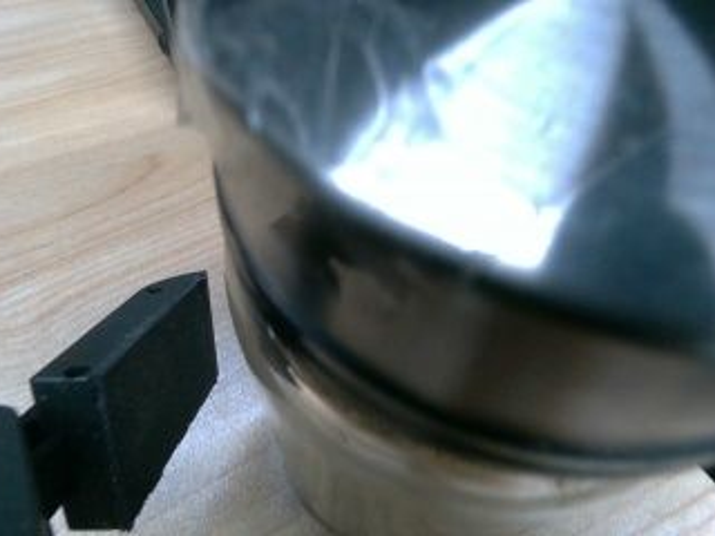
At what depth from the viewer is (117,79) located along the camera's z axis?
152 mm

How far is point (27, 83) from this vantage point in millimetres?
147

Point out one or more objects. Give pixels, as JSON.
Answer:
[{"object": "tin", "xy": [517, 278]}]

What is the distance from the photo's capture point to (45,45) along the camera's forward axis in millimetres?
158

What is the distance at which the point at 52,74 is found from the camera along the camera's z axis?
150 mm

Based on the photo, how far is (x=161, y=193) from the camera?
0.420 ft

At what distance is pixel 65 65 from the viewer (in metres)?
0.153

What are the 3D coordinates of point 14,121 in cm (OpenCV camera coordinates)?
(-9.8, -4.2, 13.8)

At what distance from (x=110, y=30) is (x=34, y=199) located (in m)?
0.077

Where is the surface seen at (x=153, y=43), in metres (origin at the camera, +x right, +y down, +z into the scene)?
(-0.069, -0.076, 0.163)

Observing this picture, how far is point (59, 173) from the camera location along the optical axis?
0.129 meters

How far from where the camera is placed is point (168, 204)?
0.126 metres

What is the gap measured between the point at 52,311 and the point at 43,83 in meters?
0.083
